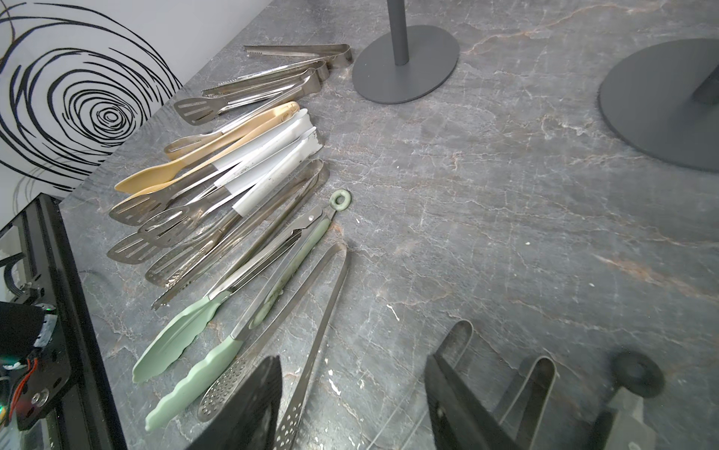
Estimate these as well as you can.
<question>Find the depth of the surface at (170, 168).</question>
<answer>The camera is 35.5 cm from the surface at (170, 168).</answer>
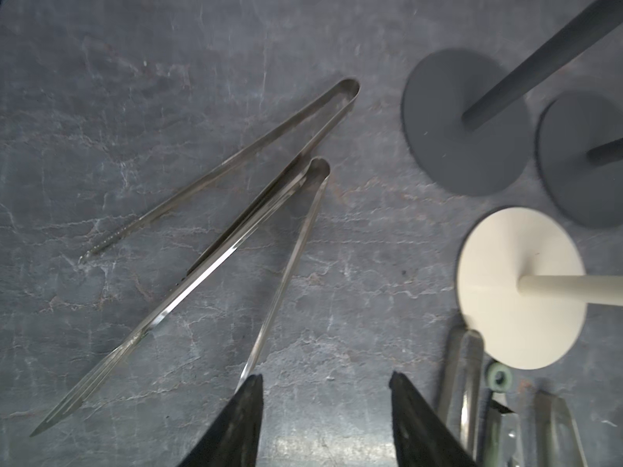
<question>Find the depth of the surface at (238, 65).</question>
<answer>The camera is 22.8 cm from the surface at (238, 65).</answer>
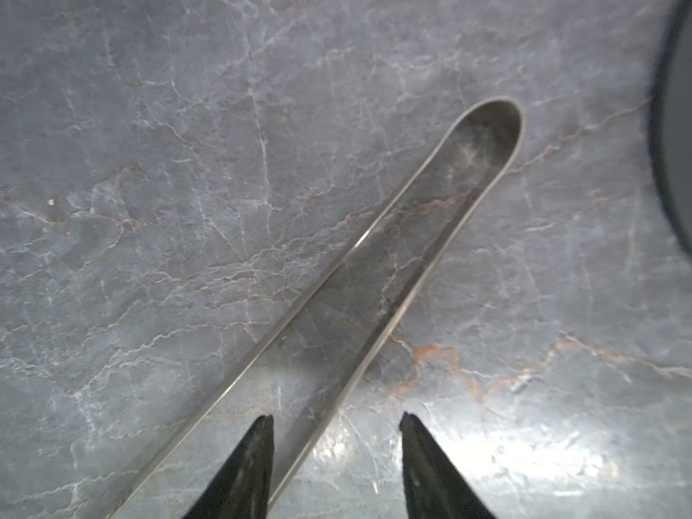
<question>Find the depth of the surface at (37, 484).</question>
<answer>The camera is 13.3 cm from the surface at (37, 484).</answer>
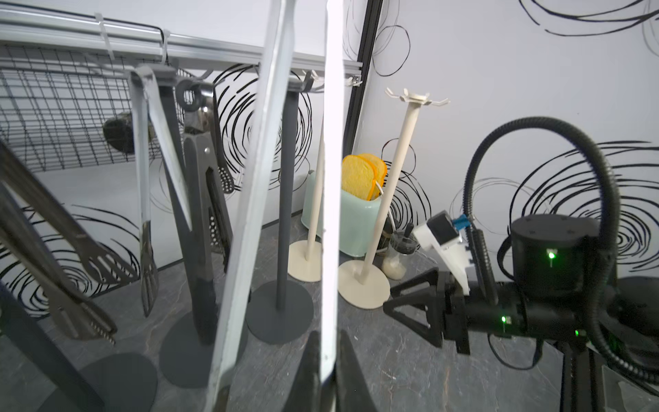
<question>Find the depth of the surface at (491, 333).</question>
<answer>The camera is 26.6 cm from the surface at (491, 333).</answer>
